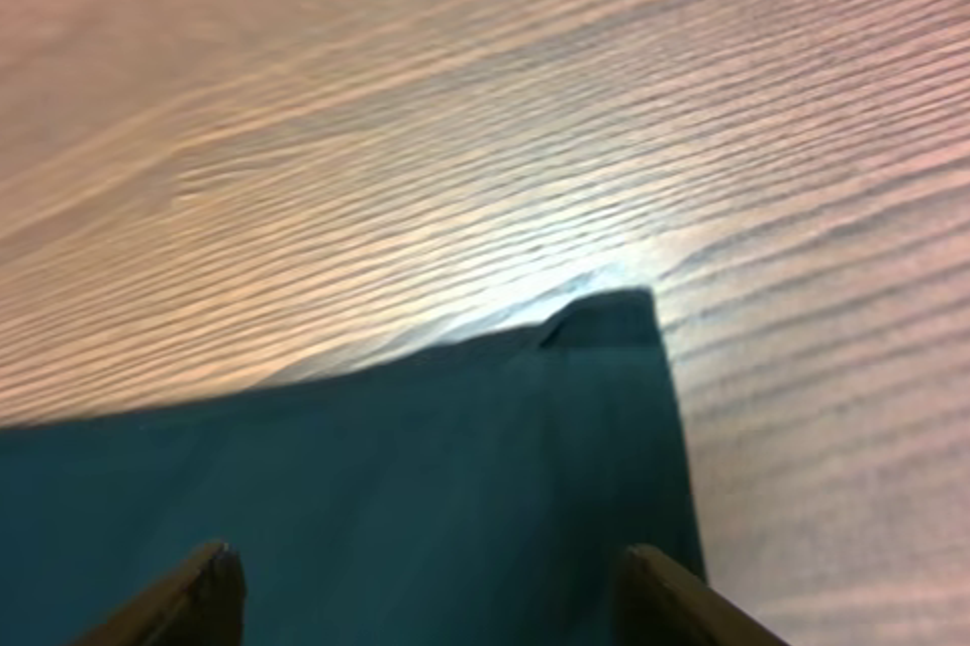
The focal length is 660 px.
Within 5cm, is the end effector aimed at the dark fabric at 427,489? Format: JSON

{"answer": false}

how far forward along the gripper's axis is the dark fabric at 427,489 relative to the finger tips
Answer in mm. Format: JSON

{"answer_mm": 123}

